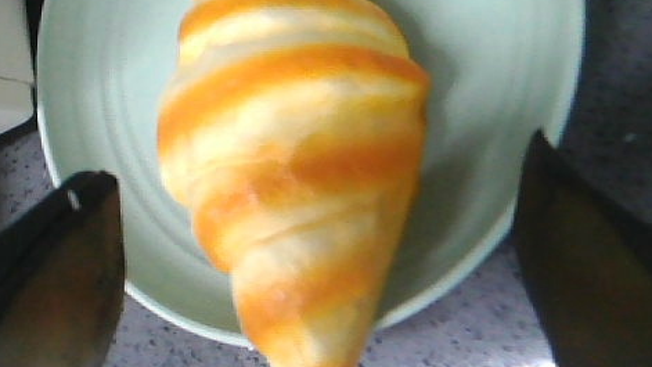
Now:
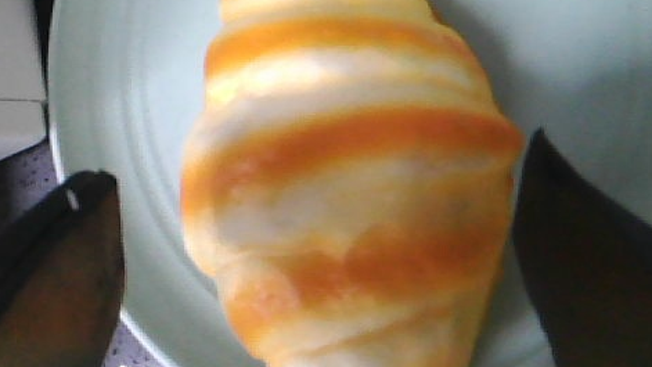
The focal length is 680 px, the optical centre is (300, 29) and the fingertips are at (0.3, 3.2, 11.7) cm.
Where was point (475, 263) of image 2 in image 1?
[393, 169]
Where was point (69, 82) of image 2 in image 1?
[56, 69]
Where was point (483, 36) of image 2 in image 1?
[405, 16]
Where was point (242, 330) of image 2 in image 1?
[211, 233]
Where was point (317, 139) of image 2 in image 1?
[269, 70]
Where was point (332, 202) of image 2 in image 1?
[280, 117]
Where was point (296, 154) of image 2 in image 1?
[252, 82]
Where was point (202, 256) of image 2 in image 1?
[176, 182]
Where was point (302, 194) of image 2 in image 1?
[257, 113]
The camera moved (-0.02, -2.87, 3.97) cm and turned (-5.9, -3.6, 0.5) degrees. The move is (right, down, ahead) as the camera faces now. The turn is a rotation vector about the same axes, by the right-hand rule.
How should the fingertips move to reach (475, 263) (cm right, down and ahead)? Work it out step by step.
Match in image 1: (393, 169)
Lens distortion: small
With the camera's turn undone = (393, 169) rotated by (5.9, 3.6, -0.5) degrees = (436, 97)
Parallax in y = 97 - 263 = -166 px
Pixels from centre = 97 - 29 = 68 px
Depth = (focal length * move down - pixels from centre * move ahead) / parallax = (680 * (-2.87) - 68 * 3.97) / (-166) = (-1951.6 - 269.96) / (-166) = -2221.56 / (-166) = 13.4 cm
Right of the camera = (x - centre x) * depth / focal length = (475 - 300) * 13.4 / 680 = 3.4 cm
Down from the camera = (y - centre y) * depth / focal length = (263 - 29) * 13.4 / 680 = 4.6 cm
Offset = (right, down, depth) - fingertips = (3.4, 4.6, 13.4) - (0.3, 3.2, 11.7) = (3.1, 1.4, 1.7) cm
Would closing now pinch that exact spot? no
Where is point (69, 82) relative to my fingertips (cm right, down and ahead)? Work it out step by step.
Match in image 1: (56, 69)
Lens distortion: small
With the camera's turn undone = (56, 69) rotated by (5.9, 3.6, -0.5) degrees = (103, 1)
Parallax in y = 1 - 82 = -81 px
Pixels from centre = 1 - 29 = -28 px
Depth = (focal length * move down - pixels from centre * move ahead) / parallax = (680 * (-2.87) - (-28) * 3.97) / (-81) = (-1951.6 - (-111.16)) / (-81) = -1840.44 / (-81) = 22.7 cm
Right of the camera = (x - centre x) * depth / focal length = (69 - 300) * 22.7 / 680 = -7.7 cm
Down from the camera = (y - centre y) * depth / focal length = (82 - 29) * 22.7 / 680 = 1.8 cm
Offset = (right, down, depth) - fingertips = (-7.7, 1.8, 22.7) - (0.3, 3.2, 11.7) = (-8.0, -1.4, 11.0) cm
Would closing now pinch that exact spot? no
